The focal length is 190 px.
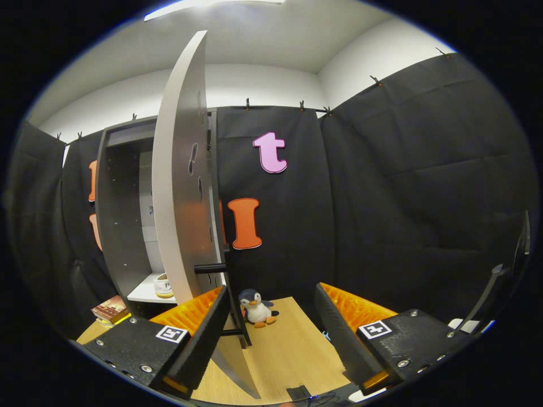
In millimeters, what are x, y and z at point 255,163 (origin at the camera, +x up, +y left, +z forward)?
(264, 91, 1028)

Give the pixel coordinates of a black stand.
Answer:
(493, 294)

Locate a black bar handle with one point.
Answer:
[210,268]

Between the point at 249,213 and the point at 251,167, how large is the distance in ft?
0.990

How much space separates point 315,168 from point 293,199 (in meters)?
0.257

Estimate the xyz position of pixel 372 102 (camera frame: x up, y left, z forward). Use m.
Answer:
(0.646, -0.548, 0.757)

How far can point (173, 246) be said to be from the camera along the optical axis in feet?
0.426

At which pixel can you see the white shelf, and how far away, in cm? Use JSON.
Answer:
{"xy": [145, 293], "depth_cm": 42.0}

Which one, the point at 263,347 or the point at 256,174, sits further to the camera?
the point at 256,174

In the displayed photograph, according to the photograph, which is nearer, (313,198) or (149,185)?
(149,185)

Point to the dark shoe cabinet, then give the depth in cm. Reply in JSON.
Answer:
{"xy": [117, 226], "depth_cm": 45.3}

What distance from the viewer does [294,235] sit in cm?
103.4

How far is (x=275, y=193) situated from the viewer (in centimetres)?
103.5

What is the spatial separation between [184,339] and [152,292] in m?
0.561

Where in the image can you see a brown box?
(110, 310)

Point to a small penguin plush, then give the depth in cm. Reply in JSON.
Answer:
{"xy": [257, 308], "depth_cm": 68.7}

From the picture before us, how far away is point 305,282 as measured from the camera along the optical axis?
1023mm

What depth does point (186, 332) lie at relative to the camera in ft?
0.217

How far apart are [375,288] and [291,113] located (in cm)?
133.3

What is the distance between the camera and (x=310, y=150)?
3.552ft

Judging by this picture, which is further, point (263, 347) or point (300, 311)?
point (300, 311)

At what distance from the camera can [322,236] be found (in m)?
1.069

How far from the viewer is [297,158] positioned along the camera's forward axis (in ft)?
3.545
